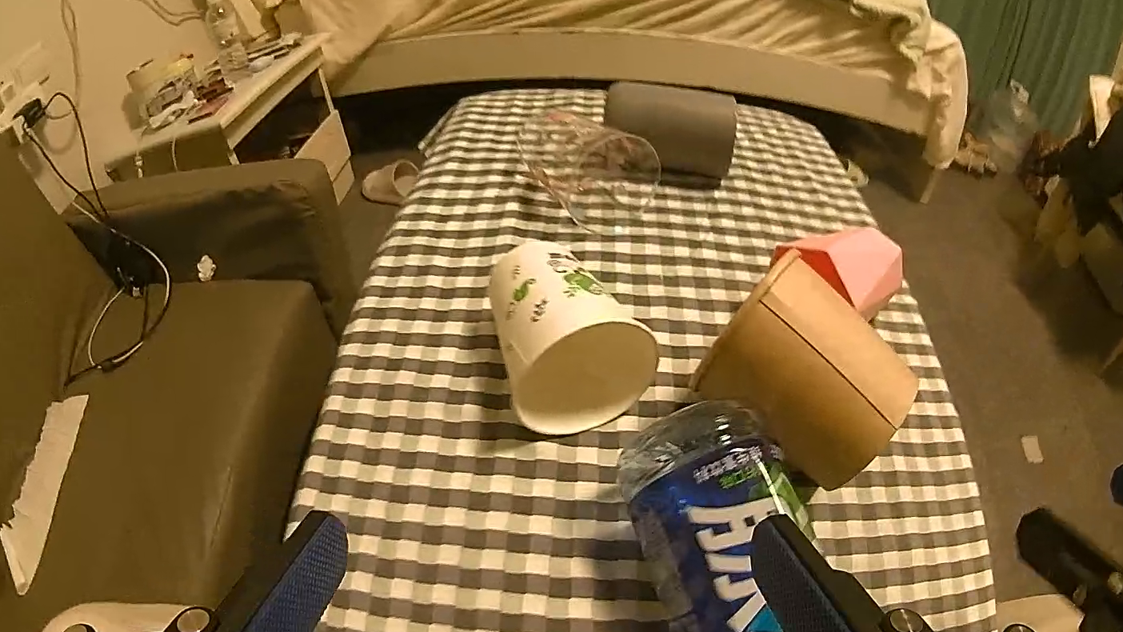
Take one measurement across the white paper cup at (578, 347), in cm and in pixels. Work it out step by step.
Actual span ~ 9.4 cm
Endpoints: (556, 244), (595, 426)
Span in pixels = sqrt((595 - 556)**2 + (426 - 244)**2) = 186 px
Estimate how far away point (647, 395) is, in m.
0.26
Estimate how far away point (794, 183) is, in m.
0.37
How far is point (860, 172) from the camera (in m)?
1.22
